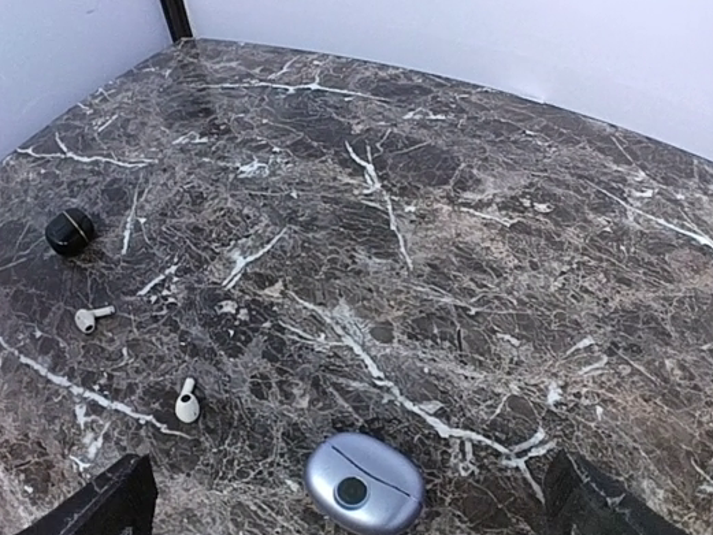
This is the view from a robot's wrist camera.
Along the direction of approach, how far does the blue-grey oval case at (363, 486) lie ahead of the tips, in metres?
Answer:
0.075 m
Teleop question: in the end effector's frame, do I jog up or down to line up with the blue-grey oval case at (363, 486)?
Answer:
down
